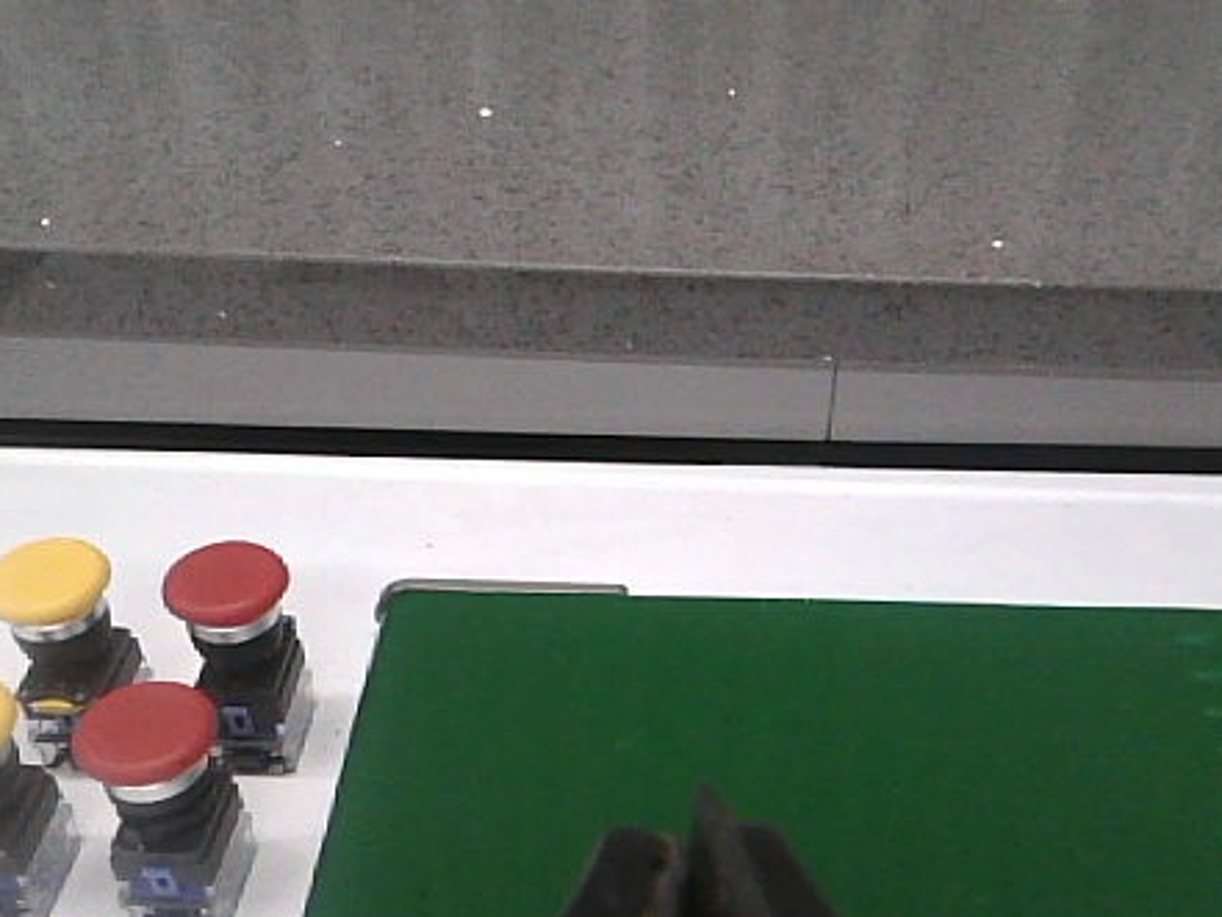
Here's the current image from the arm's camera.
Width of the red button seen at (228,583) please.
A: 0.038 m
B: 0.019 m
A

From where this photo was taken, how far away is the red button seen at (228,583)?
A: 0.282 m
B: 0.433 m
B

Distance from the red button seen at (228,583) to the green conveyor belt seen at (1059,810)?
A: 1.830 m
B: 0.262 m
C: 0.501 m
D: 0.958 m
B

